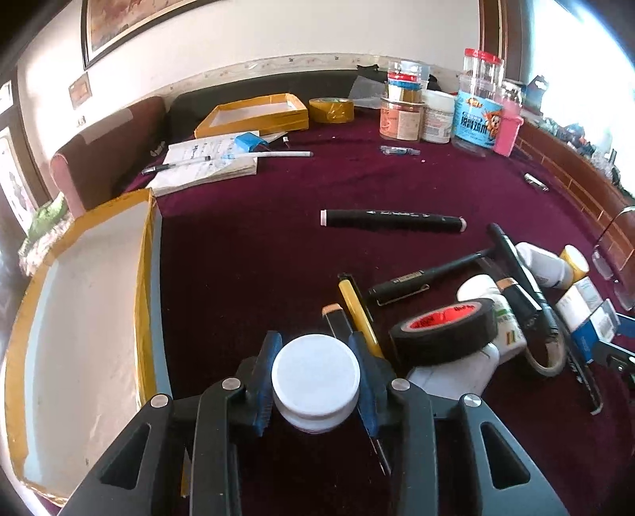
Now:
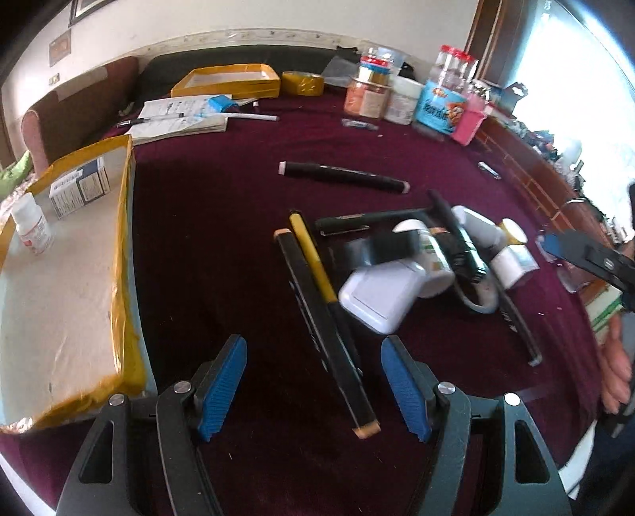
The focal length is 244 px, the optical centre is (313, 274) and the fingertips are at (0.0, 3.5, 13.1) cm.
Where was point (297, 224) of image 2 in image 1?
[348, 294]
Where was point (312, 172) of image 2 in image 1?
[358, 219]
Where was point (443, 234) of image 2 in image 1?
[512, 288]
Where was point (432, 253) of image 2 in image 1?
[505, 321]
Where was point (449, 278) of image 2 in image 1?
[522, 347]
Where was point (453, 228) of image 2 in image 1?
[520, 276]
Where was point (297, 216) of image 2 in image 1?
[347, 282]
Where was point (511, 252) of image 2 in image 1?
[578, 290]
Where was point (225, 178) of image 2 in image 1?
[259, 235]
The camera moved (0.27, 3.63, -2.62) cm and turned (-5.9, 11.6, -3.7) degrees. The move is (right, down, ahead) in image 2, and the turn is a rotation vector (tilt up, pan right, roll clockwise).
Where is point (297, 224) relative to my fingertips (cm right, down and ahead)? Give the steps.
In image 1: (348, 294)
Lens distortion: small
Corrected for the turn = (348, 294) rotated by (5.9, -11.6, 3.7) degrees = (298, 269)
Disparity in y = 269 - 224 = 45 px
Pixels from centre = 269 - 274 = -5 px
Depth = (focal length · move down - pixels from centre · move ahead) / disparity = (244 · 3.63 - (-5) · (-2.62)) / 45 = (885.72 - 13.1) / 45 = 872.62 / 45 = 19.4 cm
Right of the camera = (x - centre x) · depth / focal length = (297 - 313) · 19.4 / 244 = -1.3 cm
Down from the camera = (y - centre y) · depth / focal length = (224 - 274) · 19.4 / 244 = -4.0 cm
Offset = (right, down, depth) - fingertips = (-1.3, -4.0, 19.4) - (0.0, 3.5, 13.1) = (-1.3, -7.5, 6.3) cm
Would closing now pinch that exact spot? no
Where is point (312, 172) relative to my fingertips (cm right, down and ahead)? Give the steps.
In image 1: (358, 219)
Lens distortion: too large to triangulate
Estimated depth ≈ 23.7 cm
Right of the camera ≈ -0.1 cm
Down from the camera ≈ -10.5 cm
Offset = (right, down, depth) - fingertips = (-0.1, -10.5, 23.7) - (0.0, 3.5, 13.1) = (-0.1, -14.0, 10.6) cm
Would closing now pinch that exact spot? no
